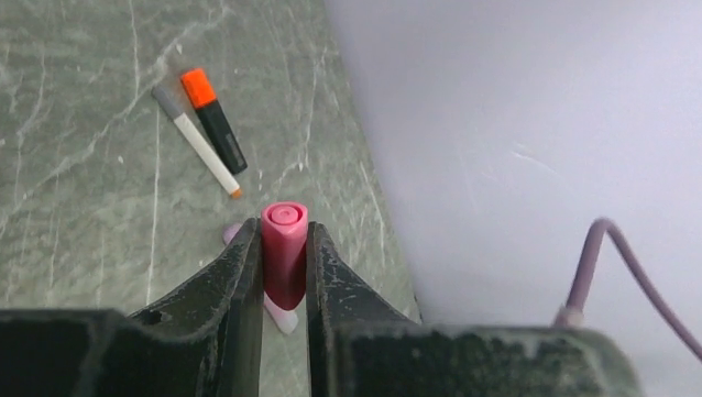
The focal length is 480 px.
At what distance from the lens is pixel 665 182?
0.624 m

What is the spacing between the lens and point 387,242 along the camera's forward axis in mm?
709

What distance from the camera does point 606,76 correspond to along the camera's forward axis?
63.4 centimetres

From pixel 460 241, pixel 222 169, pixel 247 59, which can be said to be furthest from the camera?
pixel 460 241

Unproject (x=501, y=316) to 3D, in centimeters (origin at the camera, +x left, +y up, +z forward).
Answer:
(-22.4, -17.7, 74.6)

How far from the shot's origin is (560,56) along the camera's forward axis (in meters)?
0.654

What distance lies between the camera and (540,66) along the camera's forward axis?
26.23 inches

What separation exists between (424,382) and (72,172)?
348 millimetres

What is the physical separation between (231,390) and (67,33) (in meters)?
0.364

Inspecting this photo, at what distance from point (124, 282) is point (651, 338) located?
655 millimetres

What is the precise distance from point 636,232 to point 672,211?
0.156 feet

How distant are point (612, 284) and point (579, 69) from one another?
0.951ft

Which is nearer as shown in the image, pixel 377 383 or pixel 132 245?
pixel 377 383

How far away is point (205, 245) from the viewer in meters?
0.406

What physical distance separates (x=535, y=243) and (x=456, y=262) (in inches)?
4.72

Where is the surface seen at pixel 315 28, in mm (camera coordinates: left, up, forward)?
(53, 251, 687)

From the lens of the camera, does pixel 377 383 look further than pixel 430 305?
No

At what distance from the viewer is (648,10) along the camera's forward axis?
1.976 ft

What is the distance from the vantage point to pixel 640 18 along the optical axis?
23.90 inches

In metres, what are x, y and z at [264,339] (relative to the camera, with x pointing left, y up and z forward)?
(0.081, -0.130, 0.440)

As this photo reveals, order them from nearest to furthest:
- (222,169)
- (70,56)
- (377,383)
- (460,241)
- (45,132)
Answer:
(377,383) < (45,132) < (70,56) < (222,169) < (460,241)

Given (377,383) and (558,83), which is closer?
(377,383)

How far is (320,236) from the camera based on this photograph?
12.7 cm
